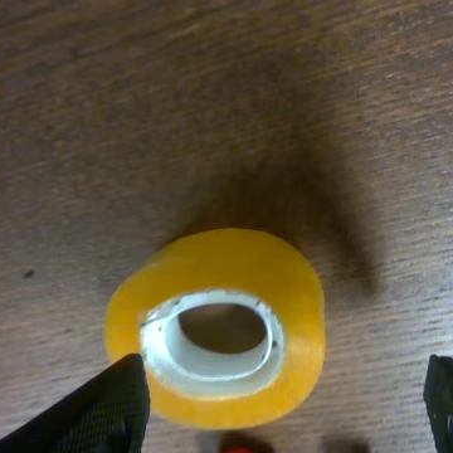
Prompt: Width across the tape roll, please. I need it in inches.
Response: ~2.2 inches

